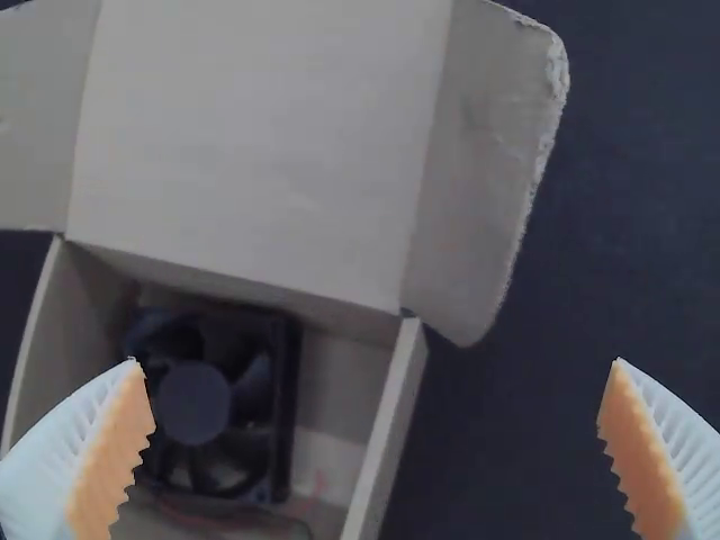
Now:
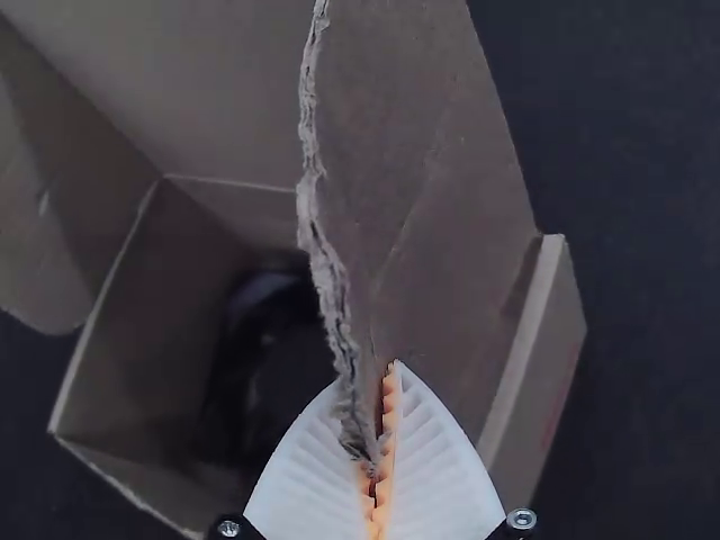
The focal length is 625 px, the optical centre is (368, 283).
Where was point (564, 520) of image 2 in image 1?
[413, 518]
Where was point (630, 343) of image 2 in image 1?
[463, 374]
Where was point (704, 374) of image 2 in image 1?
[530, 402]
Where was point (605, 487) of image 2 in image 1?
[445, 493]
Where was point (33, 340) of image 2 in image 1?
out of view
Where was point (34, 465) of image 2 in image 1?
out of view
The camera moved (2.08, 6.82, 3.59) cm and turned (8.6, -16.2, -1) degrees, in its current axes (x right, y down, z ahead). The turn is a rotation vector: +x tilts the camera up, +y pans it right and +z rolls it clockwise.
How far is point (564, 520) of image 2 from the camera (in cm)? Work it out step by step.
Same point in image 1: (413, 518)
Lens distortion: too large to triangulate
Estimated depth ≈ 22.2 cm
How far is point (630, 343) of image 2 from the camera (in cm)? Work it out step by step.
Same point in image 1: (463, 374)
Lens distortion: too large to triangulate
Estimated depth ≈ 24.3 cm
